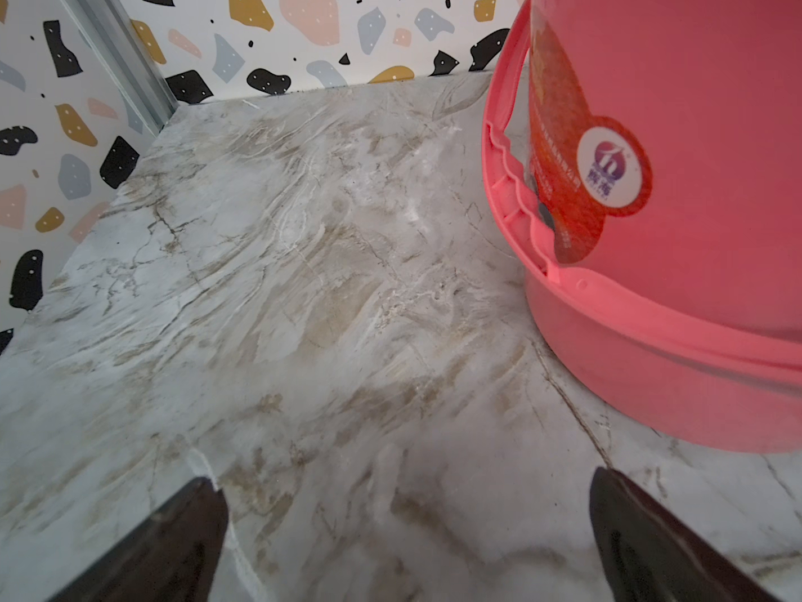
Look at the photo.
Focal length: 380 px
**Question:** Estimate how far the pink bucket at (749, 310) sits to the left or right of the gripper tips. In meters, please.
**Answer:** 0.079m right, roughly.

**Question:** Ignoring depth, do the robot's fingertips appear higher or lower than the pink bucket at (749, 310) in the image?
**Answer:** The robot's fingertips are lower in the image.

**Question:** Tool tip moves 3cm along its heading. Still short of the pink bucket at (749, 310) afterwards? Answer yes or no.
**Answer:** no

